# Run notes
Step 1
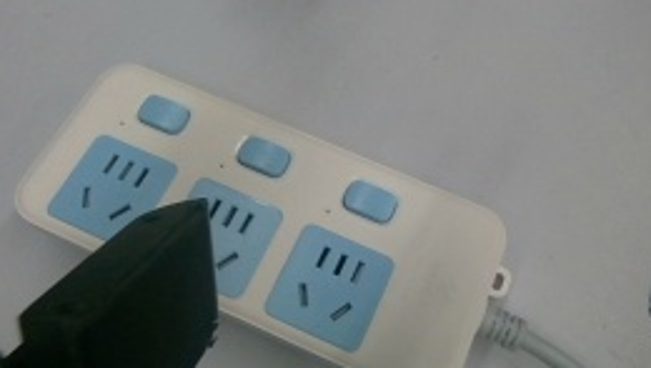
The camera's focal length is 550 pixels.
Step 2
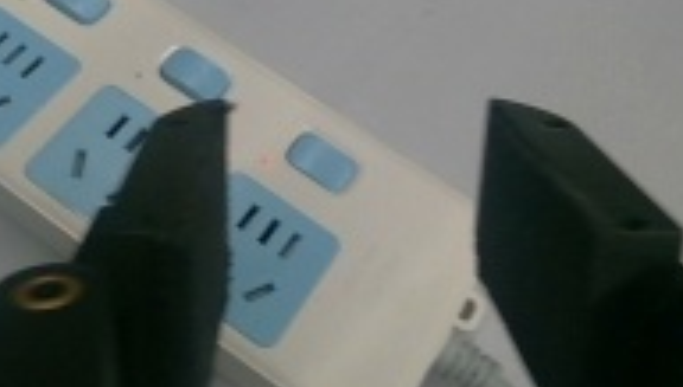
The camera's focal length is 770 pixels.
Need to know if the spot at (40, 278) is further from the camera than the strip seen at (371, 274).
no
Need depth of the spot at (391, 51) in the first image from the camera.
I'd estimate 252 mm.
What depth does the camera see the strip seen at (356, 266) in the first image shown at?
About 186 mm.
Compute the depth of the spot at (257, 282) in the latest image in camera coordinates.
It's roughly 190 mm from the lens.
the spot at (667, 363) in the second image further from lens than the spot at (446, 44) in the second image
no
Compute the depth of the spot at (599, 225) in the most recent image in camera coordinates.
Its depth is about 76 mm.
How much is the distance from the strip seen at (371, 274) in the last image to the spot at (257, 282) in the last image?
approx 29 mm
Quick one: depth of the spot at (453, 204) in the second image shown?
Estimated at 211 mm.
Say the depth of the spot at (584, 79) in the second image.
Estimated at 273 mm.
